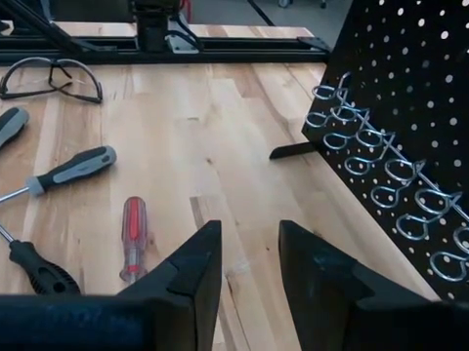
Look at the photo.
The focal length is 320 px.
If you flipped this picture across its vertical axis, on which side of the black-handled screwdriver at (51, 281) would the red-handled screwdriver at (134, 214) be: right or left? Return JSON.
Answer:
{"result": "left"}
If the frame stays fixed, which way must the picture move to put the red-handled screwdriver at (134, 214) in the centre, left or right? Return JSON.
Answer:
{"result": "right"}
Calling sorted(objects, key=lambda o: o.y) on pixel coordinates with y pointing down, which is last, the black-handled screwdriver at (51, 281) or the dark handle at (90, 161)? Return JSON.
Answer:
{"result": "the black-handled screwdriver"}
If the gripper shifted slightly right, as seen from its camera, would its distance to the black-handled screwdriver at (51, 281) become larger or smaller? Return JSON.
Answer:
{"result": "larger"}
